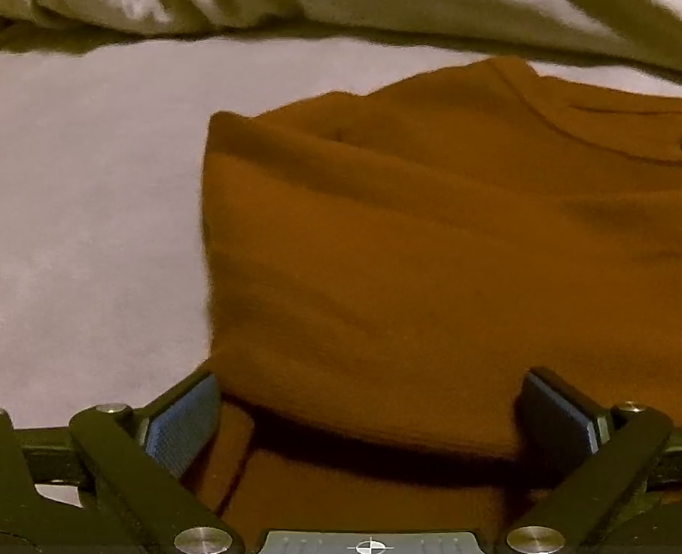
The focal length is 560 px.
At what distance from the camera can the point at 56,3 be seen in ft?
1.294

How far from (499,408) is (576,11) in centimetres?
28.5

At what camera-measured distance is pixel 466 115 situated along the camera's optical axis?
27.7 cm

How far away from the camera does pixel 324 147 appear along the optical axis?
0.240m

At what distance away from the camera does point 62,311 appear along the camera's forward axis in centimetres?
21.7

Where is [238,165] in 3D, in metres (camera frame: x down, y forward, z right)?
(-0.048, 0.239, -0.045)

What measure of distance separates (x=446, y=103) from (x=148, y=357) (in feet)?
0.639

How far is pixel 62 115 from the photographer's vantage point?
334 mm

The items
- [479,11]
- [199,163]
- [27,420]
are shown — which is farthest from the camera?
[479,11]

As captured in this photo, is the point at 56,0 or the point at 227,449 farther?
the point at 56,0

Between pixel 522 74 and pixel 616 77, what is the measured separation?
7.7cm

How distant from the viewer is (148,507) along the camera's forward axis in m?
0.070

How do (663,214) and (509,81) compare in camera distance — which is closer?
(663,214)

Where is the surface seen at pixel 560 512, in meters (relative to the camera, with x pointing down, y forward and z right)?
(0.033, 0.068, 0.029)

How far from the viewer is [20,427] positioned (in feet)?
0.586

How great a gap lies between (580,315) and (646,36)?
0.796 feet

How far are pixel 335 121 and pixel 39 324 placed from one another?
16.7 centimetres

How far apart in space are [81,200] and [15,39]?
0.321 m

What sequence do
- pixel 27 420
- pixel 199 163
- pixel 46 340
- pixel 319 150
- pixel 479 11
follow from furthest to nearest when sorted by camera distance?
pixel 479 11
pixel 199 163
pixel 319 150
pixel 46 340
pixel 27 420

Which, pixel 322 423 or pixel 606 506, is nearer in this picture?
pixel 606 506

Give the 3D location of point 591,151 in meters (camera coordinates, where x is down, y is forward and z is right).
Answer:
(-0.061, 0.254, 0.123)

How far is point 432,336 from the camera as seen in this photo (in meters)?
0.166

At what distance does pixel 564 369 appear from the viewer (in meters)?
0.153
